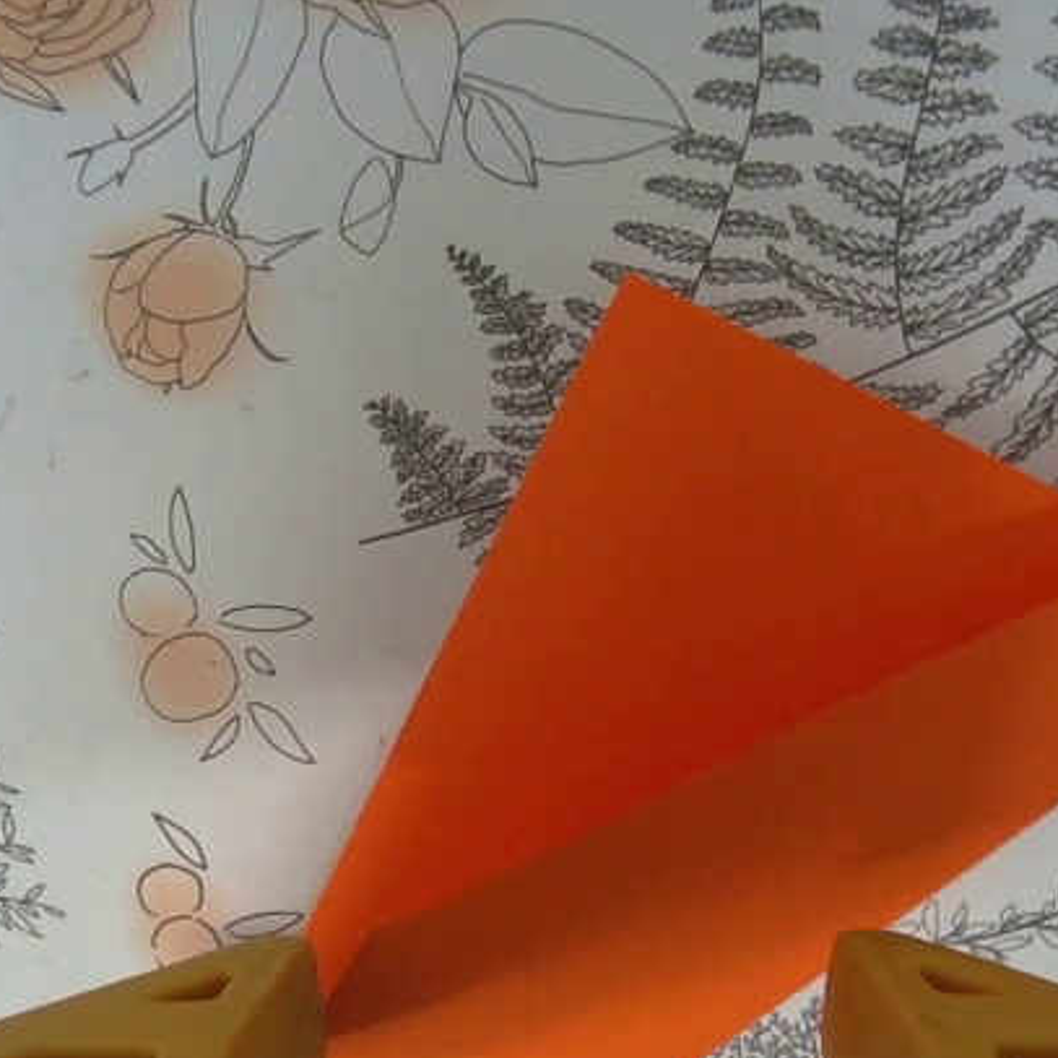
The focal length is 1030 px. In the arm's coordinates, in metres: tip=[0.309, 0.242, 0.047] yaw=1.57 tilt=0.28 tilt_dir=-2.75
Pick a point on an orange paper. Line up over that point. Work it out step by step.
Orange paper: pixel (778, 656)
Spot straight below the gripper: (591, 905)
Error right in the image ≈ 0.020 m
Error up in the image ≈ 0.025 m
Image right, in the arm's axes = (cos(yaw), sin(yaw)) = (cos(1.57), sin(1.57)) = (0.001, 1.000)
Image up, in the arm's axes = (-sin(yaw), cos(yaw)) = (-1.000, 0.001)
Move = error right × image right + error up × image up = 0.020 × (0.001, 1.000) + 0.025 × (-1.000, 0.001) = (-0.025, 0.020) m
New position = tip + move = (0.309, 0.242) + (-0.025, 0.020) = (0.284, 0.262) m
Distance to move = √((-0.025)² + 0.020²) = 0.032 m
Already lined up (within 0.02 m)? 0.032 ≥ 0.02, so no
